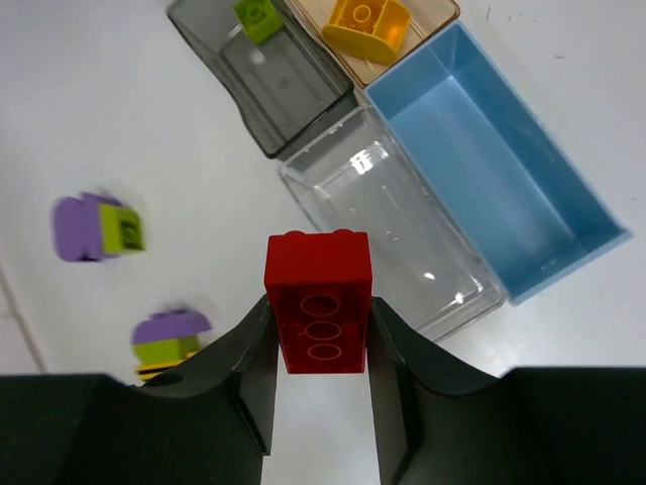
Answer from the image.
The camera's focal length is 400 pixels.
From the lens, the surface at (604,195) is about 28 centimetres away.
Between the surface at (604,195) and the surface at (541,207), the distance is 4 centimetres.
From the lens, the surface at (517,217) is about 30 centimetres away.
